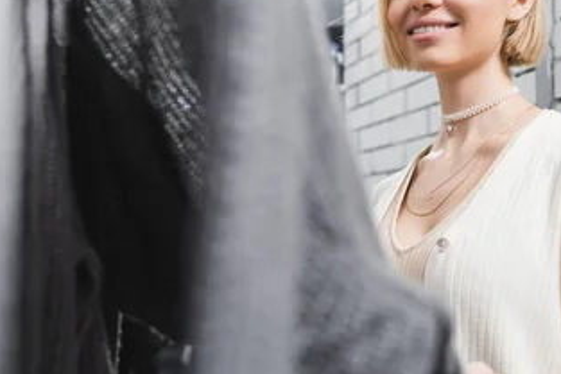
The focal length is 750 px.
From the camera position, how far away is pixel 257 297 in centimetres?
22

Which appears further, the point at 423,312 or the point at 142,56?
the point at 142,56

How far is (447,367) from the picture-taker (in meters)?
0.27

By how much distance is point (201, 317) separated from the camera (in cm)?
22

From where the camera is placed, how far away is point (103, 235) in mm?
424

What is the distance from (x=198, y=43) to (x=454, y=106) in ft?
2.79

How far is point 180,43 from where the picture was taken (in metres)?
0.30

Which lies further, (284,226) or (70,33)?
(70,33)

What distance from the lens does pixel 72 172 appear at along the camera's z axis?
0.43m

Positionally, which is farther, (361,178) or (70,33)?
(70,33)

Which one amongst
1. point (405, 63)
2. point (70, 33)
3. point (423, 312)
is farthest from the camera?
point (405, 63)

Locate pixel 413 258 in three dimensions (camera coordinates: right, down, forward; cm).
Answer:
(16, 9, 91)

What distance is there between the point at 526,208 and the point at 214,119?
703mm

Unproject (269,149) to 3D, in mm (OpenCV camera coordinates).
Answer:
(-3, -11, 217)

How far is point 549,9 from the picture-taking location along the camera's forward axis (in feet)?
5.01

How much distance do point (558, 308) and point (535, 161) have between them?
17 centimetres

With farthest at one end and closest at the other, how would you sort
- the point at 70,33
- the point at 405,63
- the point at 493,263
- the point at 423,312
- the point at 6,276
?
the point at 405,63
the point at 493,263
the point at 70,33
the point at 6,276
the point at 423,312

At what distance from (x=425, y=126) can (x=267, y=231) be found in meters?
1.59

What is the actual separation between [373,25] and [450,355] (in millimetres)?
1834

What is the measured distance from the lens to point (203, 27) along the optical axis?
0.26 meters

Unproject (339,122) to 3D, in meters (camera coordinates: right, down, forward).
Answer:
(0.02, -0.02, 0.25)

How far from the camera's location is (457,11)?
0.99m

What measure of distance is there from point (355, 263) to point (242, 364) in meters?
0.06
